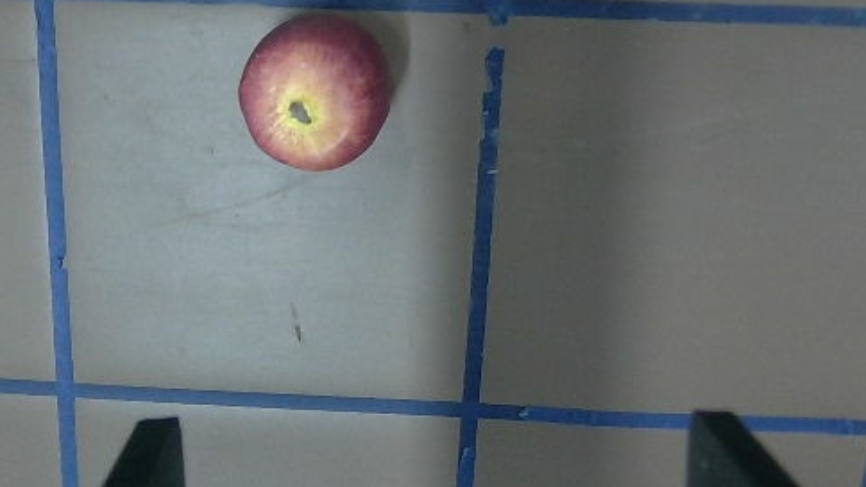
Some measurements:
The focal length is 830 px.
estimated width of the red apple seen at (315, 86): 7 cm
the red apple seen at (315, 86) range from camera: 39 cm
